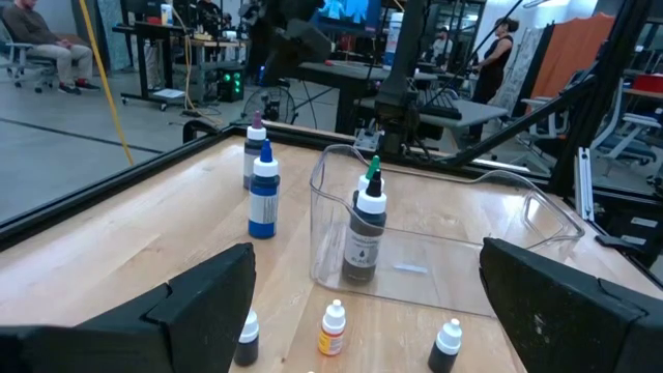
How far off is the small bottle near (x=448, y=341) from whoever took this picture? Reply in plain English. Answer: From the viewpoint of this photo, the small bottle near (x=448, y=341) is 254 mm away.
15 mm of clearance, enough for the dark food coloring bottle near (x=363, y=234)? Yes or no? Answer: No.
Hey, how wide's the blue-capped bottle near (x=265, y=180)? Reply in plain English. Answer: To grasp the blue-capped bottle near (x=265, y=180), the gripper must open about 31 mm.
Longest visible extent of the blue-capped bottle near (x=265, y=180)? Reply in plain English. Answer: The object referred to as the blue-capped bottle near (x=265, y=180) is roughly 116 mm long.
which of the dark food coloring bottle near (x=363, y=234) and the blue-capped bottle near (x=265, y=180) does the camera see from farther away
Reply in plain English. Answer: Depth comparison of the dark food coloring bottle near (x=363, y=234) and the blue-capped bottle near (x=265, y=180): the farther is the blue-capped bottle.
